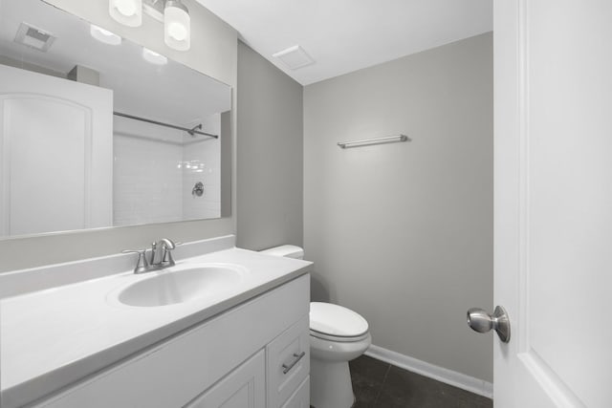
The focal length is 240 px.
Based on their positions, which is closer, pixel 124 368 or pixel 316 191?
pixel 124 368

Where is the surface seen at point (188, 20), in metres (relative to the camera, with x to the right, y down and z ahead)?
(-0.56, -0.88, 1.15)

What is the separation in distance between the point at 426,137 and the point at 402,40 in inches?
25.0

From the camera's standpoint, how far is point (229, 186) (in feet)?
4.68

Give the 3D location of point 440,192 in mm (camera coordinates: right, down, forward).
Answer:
(893, -76, 1599)

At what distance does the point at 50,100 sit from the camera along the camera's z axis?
2.69 feet

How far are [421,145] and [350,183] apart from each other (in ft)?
1.86

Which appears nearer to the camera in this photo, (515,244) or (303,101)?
(515,244)

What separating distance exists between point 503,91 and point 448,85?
4.17 ft

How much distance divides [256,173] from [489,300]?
1.68 m

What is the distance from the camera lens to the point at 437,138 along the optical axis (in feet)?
5.24

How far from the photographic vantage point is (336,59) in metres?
1.76

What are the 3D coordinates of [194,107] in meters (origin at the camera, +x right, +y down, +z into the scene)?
(-0.59, -0.51, 1.26)

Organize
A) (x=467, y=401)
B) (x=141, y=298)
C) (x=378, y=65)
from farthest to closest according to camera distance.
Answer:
1. (x=378, y=65)
2. (x=467, y=401)
3. (x=141, y=298)

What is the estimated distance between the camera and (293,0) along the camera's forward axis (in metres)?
1.25

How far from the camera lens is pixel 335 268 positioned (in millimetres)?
2018

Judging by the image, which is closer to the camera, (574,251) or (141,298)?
(574,251)

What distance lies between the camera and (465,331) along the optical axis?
154 cm

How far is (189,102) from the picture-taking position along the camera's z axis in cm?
125

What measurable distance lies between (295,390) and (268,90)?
180cm

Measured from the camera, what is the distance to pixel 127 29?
1.00 m

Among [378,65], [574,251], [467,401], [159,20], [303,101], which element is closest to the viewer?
[574,251]

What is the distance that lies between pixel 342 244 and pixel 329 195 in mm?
419
